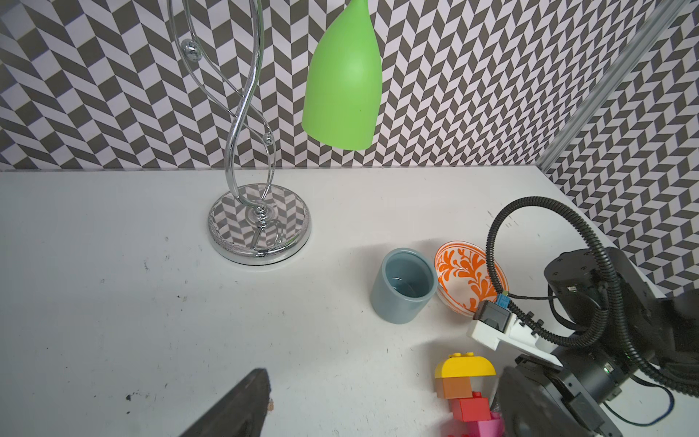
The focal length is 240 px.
Which way along the left-right axis of the frame is the hand from the orange-brown brick @ (453, 388)?
a) right
b) left
-> b)
Would the gripper fingertips undershoot the rounded yellow brick @ (464, 367) given a forward move of 10 centimeters?
a) Yes
b) No
-> a)
Should the gripper translate right or left in the image frame to decrease separation from the rounded yellow brick @ (464, 367)?
a) right
b) left
-> a)
Would moving the gripper ahead by 26 centimeters carry its fingertips past the orange-brown brick @ (453, 388)?
a) No
b) Yes
-> b)
